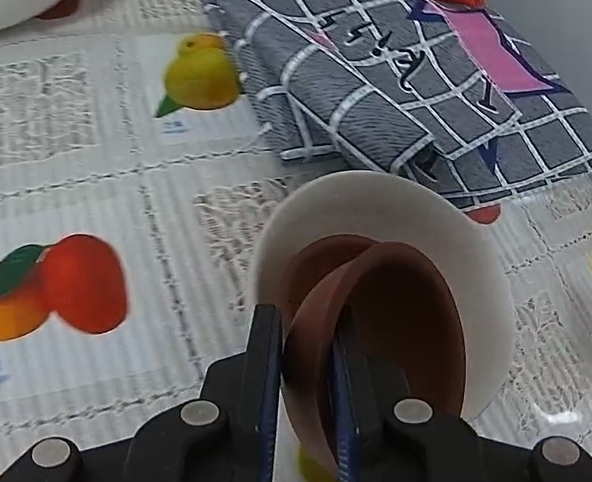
**The point at column 32, row 191 is less than 110 mm from camera, true?**
No

**The point at column 394, row 157 is less than 130 mm from camera, true?**
No

**The point at column 472, row 476 is less than 78 mm from camera, true?**
Yes

**The point at column 568, row 351 is less than 100 mm from camera, true?**
No

**The point at column 589, row 406 is less than 150 mm from camera, true?**
No

**The point at column 438, row 297 is less than 250 mm from camera, true?**
Yes

**I'd like the distance from the camera to the point at column 519, row 316.**
274 mm

